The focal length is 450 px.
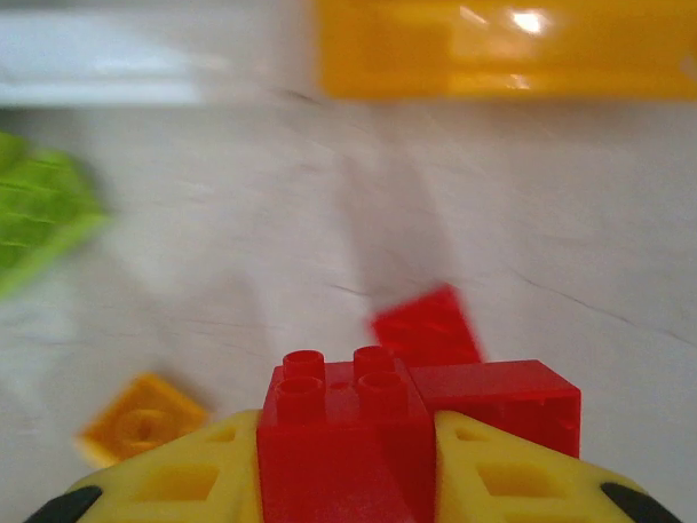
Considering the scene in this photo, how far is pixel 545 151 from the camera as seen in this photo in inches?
6.35

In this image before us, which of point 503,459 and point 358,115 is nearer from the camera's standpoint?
point 503,459

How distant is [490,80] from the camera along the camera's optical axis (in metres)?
0.131

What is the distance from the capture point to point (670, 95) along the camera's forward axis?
0.129m

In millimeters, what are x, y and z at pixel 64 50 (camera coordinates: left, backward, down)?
(88, -137, -65)

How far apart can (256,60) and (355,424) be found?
4.21 inches

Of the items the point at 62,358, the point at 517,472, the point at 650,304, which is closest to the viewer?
the point at 517,472

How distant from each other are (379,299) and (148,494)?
0.114m

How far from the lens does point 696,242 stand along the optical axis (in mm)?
156

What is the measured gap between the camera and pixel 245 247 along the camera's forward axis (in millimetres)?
174

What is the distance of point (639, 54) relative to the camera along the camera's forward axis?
4.83 inches

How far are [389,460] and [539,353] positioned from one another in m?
0.105

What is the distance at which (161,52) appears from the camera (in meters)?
0.135

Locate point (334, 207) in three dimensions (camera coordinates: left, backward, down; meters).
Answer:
(0.005, -0.170, -0.020)

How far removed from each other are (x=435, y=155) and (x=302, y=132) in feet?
0.166

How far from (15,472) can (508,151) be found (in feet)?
0.782

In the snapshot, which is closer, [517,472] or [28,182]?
[517,472]

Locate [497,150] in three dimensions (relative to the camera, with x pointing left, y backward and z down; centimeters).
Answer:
(-5.4, -16.3, -4.0)

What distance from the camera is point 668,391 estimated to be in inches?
6.19

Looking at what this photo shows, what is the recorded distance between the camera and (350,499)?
0.077 m

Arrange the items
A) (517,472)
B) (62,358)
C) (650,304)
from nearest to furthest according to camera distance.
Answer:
(517,472) < (650,304) < (62,358)

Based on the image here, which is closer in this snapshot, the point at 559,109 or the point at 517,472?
the point at 517,472

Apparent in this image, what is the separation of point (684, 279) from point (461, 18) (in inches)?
4.63
